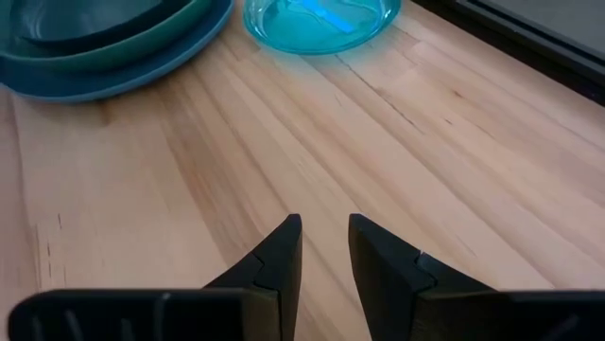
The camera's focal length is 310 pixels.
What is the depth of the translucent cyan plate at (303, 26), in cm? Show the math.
Physical size ≈ 13.7 cm
Edge pixels: (247, 27), (385, 27)
Apparent size = 385 - 247 = 138 px
Distance from the camera = focal length × physical size / apparent size = 310 × 13.7 / 138 = 30.8 cm
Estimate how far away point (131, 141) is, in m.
0.254
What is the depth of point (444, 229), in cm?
18.7
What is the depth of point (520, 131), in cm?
21.7
